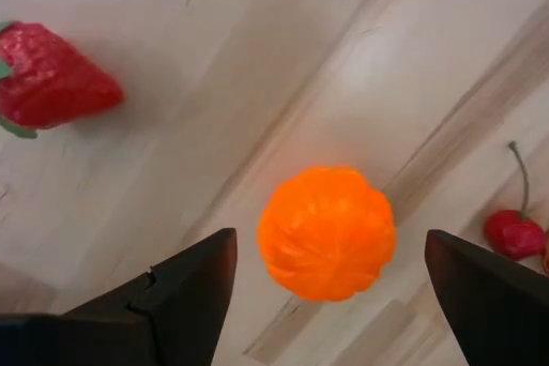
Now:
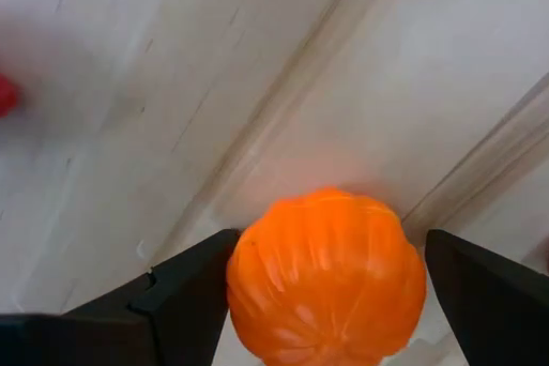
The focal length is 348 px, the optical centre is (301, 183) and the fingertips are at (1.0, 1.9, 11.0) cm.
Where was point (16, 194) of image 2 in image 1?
[101, 173]
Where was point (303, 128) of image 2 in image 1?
[310, 128]
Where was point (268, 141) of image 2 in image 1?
[285, 136]
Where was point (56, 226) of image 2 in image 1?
[123, 199]
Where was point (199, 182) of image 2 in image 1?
[234, 167]
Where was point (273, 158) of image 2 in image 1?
[288, 149]
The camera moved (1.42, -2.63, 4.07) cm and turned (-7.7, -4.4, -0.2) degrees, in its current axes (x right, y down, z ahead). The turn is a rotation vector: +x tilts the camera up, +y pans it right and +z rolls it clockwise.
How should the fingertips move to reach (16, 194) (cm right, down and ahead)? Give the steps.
Match in image 1: (101, 173)
Lens distortion: small
With the camera's turn undone = (101, 173) rotated by (7.7, 4.4, 0.2) degrees = (133, 126)
Shift in x = 133 − 16 = 117 px
Pixels from centre = 133 − 301 = -168 px
Depth = (focal length × move right − pixels from centre × move ahead) / shift = (348 × 1.42 − (-168) × 4.07) / 117 = (494.16 − (-683.76)) / 117 = 1177.92 / 117 = 10.1 cm
Right of the camera = (x − centre x) × depth / focal length = (16 − 301) × 10.1 / 348 = -8.3 cm
Down from the camera = (y − centre y) × depth / focal length = (194 − 183) × 10.1 / 348 = 0.3 cm
From the fingertips = (right, down, depth) − fingertips = (-8.3, 0.3, 10.1) − (1.0, 1.9, 11.0) = (-9.3, -1.6, -0.9) cm
Between the fingers? no
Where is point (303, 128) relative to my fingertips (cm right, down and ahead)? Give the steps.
Match in image 1: (310, 128)
Lens distortion: small
With the camera's turn undone = (310, 128) rotated by (7.7, 4.4, 0.2) degrees = (338, 78)
Shift in y = 78 − 128 = -50 px
Pixels from centre = 78 − 183 = -105 px
Depth = (focal length × move down − pixels from centre × move ahead) / shift = (348 × (-2.63) − (-105) × 4.07) / (-50) = (-915.24 − (-427.35)) / (-50) = -487.89 / (-50) = 9.8 cm
Right of the camera = (x − centre x) × depth / focal length = (303 − 301) × 9.8 / 348 = 0.1 cm
Down from the camera = (y − centre y) × depth / focal length = (128 − 183) × 9.8 / 348 = -1.5 cm
From the fingertips = (right, down, depth) − fingertips = (0.1, -1.5, 9.8) − (1.0, 1.9, 11.0) = (-0.9, -3.4, -1.2) cm
Between the fingers? no
